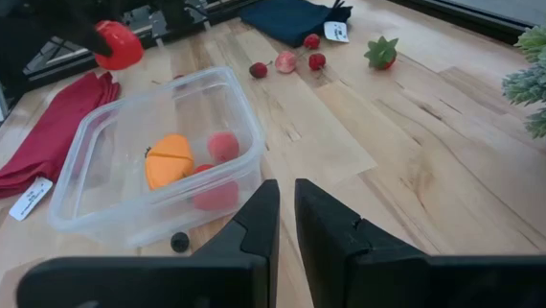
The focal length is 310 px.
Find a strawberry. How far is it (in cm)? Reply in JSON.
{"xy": [380, 54], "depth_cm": 37.1}
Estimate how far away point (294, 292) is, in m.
0.21
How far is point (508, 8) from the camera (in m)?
2.06
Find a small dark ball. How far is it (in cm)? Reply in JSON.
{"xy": [180, 241], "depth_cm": 25.4}
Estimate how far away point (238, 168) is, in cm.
22.0
